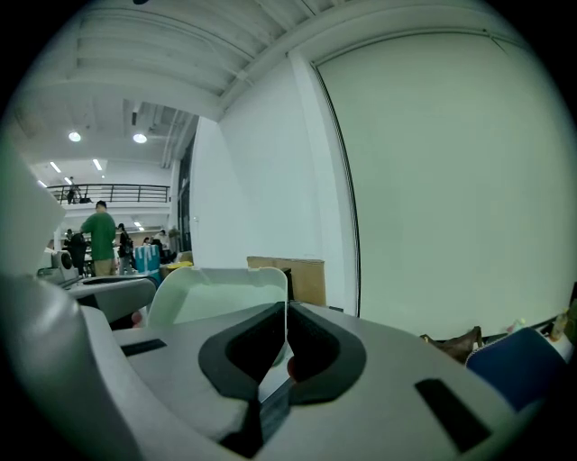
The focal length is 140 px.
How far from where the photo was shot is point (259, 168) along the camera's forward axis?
904 millimetres

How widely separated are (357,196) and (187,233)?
404.7 cm

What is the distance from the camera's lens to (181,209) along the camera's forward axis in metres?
3.61

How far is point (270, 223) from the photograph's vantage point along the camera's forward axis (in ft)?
2.76

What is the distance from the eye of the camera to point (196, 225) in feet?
5.99

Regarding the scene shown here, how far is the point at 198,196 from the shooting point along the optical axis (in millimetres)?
1777

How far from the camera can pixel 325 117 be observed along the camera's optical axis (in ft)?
1.97

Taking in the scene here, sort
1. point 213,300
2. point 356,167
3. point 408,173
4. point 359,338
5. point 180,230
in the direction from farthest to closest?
point 180,230
point 356,167
point 408,173
point 213,300
point 359,338

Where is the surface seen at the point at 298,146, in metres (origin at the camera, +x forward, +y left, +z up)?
(0.694, -0.056, 0.479)

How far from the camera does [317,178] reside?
60.6 centimetres

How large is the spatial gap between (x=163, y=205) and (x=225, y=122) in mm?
5108

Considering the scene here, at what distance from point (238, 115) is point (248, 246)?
1349 millimetres

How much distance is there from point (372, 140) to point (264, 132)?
73.7 centimetres

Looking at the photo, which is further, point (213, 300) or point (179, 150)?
point (179, 150)

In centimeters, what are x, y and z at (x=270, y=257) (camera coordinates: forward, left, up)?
(83.9, 11.3, -16.5)

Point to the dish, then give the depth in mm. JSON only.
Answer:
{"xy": [220, 293], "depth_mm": 131}

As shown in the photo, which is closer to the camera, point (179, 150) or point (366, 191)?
point (366, 191)

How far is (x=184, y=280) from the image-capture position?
4.95 inches
